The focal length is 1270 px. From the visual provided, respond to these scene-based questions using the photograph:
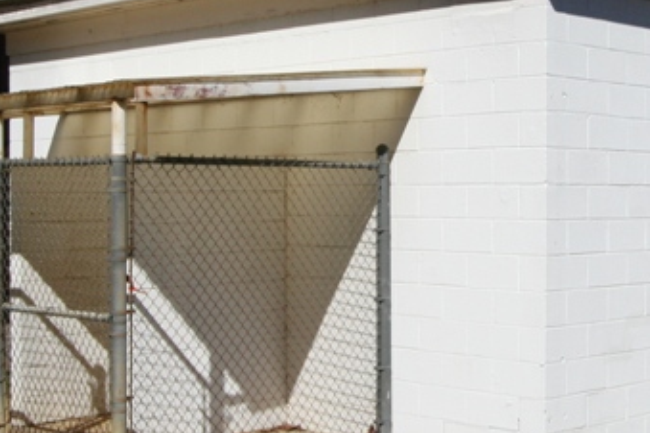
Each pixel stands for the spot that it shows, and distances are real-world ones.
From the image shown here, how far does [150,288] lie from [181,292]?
199 millimetres

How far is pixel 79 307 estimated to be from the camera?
9608 mm

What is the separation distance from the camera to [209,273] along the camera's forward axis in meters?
8.83

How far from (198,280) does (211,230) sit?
374 mm

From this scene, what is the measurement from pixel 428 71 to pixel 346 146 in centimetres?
94

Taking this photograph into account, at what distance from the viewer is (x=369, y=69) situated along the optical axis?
27.5 ft

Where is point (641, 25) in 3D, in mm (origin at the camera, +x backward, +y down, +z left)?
(-8012, -1231, -2030)

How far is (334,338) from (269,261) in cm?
76

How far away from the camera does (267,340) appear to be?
29.9 feet

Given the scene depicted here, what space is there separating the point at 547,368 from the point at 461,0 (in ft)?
7.68

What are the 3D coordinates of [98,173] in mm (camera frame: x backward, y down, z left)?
(-9597, -319, 1627)

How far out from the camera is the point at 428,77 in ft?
26.6

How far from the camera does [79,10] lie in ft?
35.6

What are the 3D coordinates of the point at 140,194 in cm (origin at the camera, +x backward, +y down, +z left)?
(-859, -15, 119)

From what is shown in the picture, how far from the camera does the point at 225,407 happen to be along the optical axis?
347 inches

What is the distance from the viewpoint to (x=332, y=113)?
29.0 feet

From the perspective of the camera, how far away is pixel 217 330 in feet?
29.0
